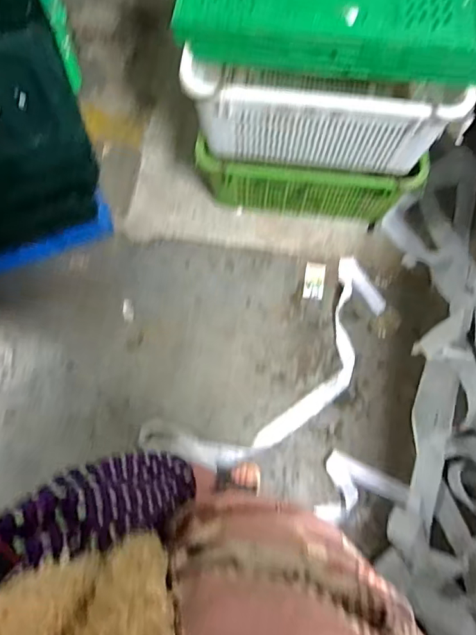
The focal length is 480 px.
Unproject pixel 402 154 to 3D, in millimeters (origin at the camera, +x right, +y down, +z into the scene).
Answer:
(377, -373, 1058)

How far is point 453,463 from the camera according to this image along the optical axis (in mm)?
1232

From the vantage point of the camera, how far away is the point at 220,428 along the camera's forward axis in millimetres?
1285

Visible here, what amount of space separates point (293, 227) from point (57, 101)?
0.74m

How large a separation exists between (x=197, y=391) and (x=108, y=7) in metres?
1.39

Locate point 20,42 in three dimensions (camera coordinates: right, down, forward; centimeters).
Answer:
(-35.6, -45.2, 75.2)

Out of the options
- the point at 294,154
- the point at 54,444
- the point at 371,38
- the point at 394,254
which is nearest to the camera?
the point at 371,38

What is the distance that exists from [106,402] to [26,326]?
310 mm

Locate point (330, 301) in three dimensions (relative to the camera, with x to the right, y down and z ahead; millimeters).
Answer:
(258, -49, 1347)

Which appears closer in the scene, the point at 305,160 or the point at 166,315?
the point at 305,160

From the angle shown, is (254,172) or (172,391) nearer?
(254,172)

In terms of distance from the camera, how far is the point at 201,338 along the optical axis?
4.384 feet

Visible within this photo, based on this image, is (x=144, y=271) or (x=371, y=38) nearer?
(x=371, y=38)

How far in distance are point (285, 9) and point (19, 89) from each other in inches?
20.00

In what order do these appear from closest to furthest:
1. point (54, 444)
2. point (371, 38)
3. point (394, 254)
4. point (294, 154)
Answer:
point (371, 38), point (294, 154), point (54, 444), point (394, 254)

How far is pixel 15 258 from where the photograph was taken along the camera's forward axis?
4.444 feet

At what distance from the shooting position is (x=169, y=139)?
1.50 meters

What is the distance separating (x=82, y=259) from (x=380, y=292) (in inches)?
33.59

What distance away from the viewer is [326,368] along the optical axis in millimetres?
1313

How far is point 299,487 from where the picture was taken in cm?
125.2

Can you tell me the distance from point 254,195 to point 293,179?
129 mm

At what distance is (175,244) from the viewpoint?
1396 millimetres

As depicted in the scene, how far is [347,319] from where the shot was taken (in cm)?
133.4
